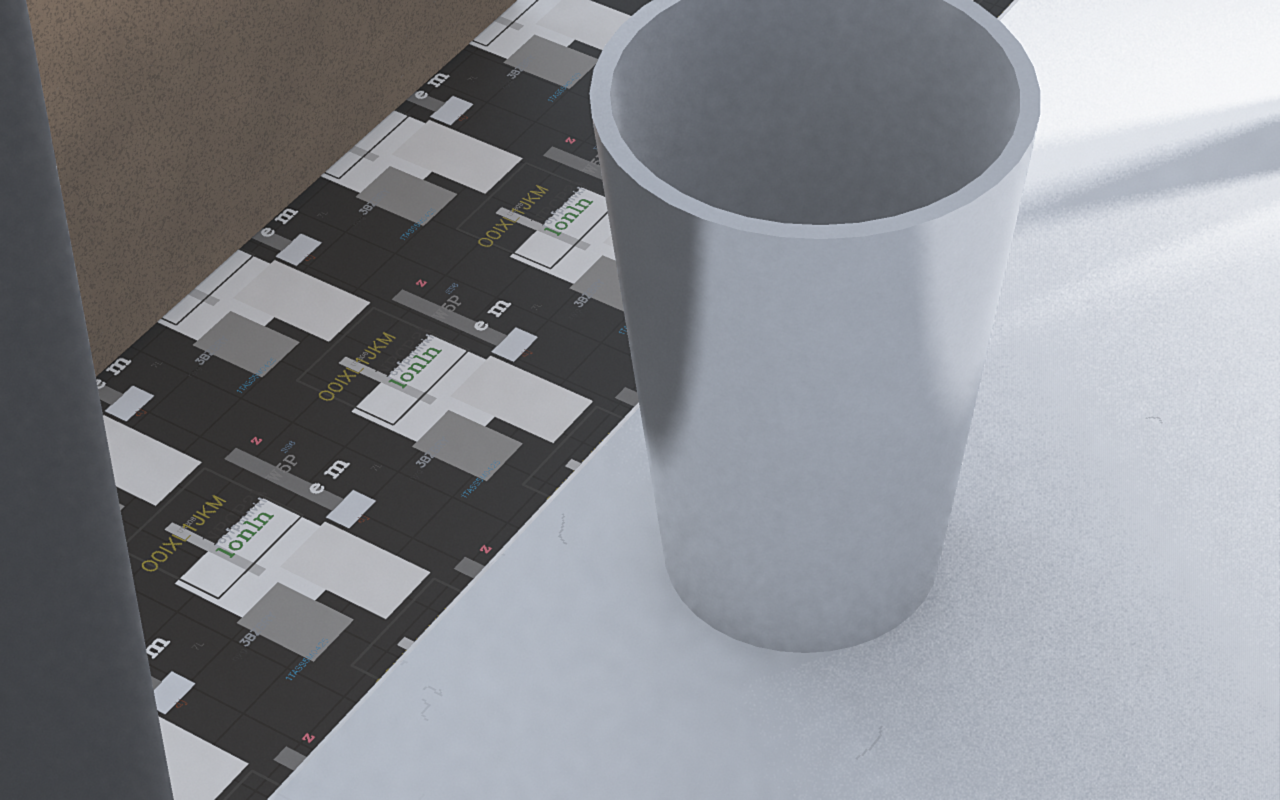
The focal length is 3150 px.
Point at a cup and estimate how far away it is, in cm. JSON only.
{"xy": [805, 326], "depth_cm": 45.6}
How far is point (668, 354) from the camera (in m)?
0.475
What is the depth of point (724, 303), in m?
0.457
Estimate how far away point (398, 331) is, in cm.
196.4
